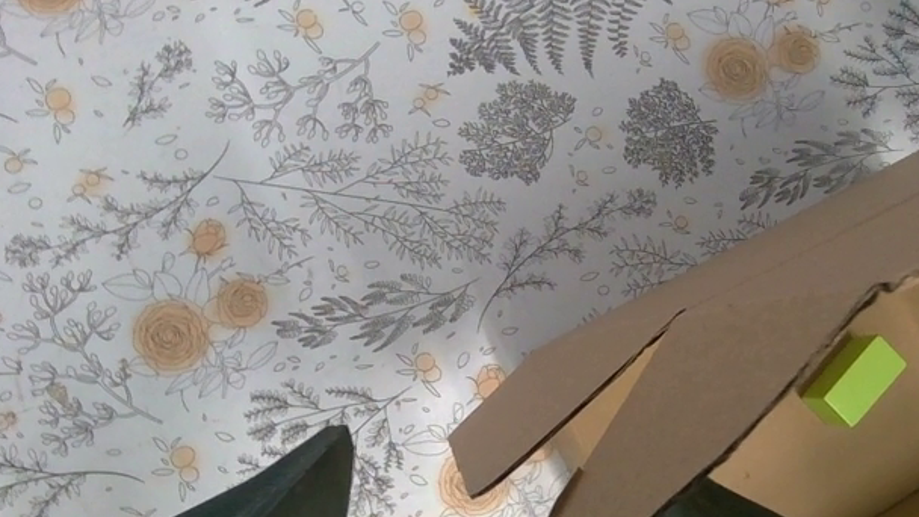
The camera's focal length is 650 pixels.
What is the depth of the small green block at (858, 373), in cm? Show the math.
Physical span ~ 5.6 cm
Endpoints: (822, 417), (887, 341)
Span in the image = sqrt((887 - 822)**2 + (417 - 341)**2) = 100 px
Distance = focal length * physical span / span in the image = 650 * 5.6 / 100 = 36.4 cm
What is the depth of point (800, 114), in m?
0.391
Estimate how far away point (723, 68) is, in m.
0.386
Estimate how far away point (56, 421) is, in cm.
33.9
